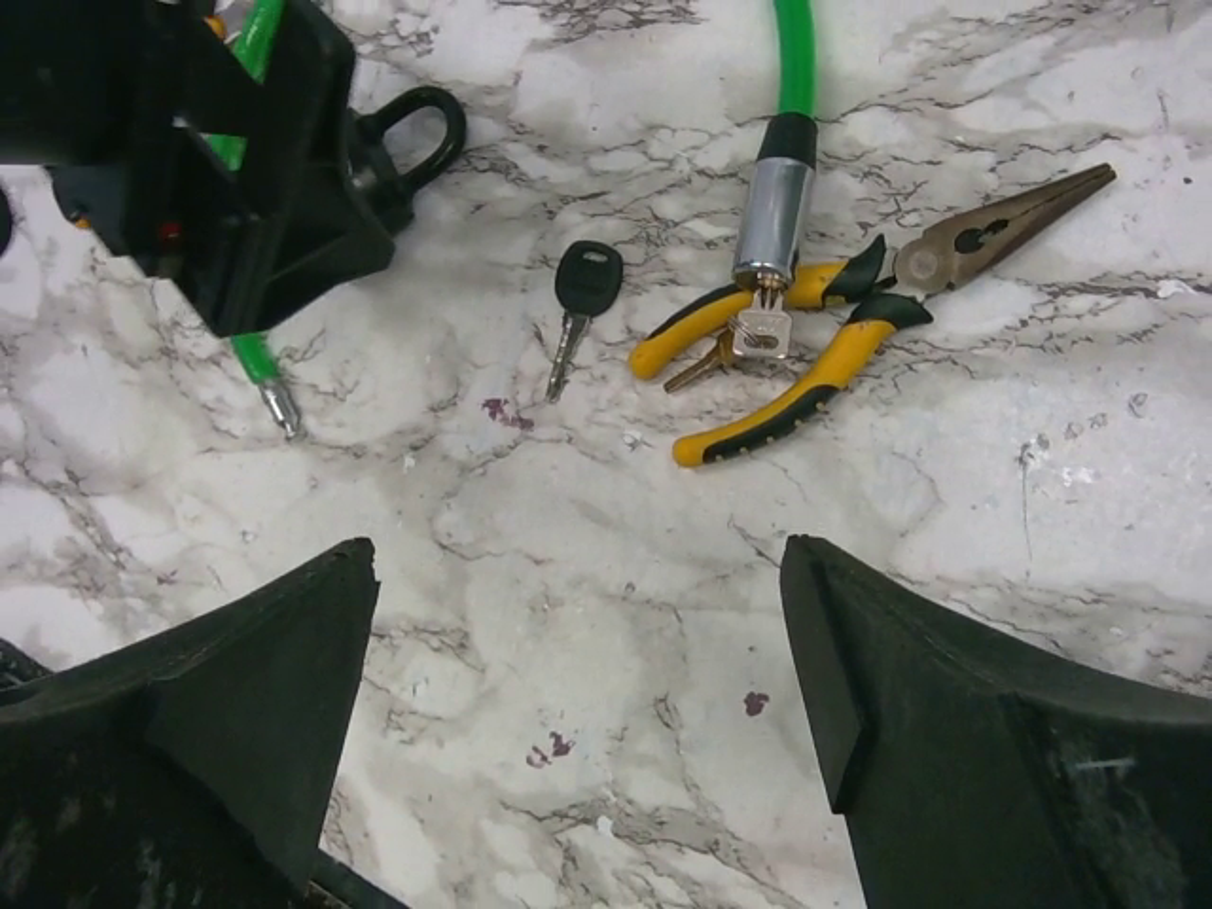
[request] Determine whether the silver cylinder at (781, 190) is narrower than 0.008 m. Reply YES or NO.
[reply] NO
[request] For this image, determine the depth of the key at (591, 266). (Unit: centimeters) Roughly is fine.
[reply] Roughly 29 cm.
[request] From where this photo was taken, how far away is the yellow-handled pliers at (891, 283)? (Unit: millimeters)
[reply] Roughly 242 mm from the viewpoint.
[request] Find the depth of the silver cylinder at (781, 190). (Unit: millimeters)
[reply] 238 mm from the camera.
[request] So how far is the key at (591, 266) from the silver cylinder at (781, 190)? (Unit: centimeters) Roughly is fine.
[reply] Around 8 cm.
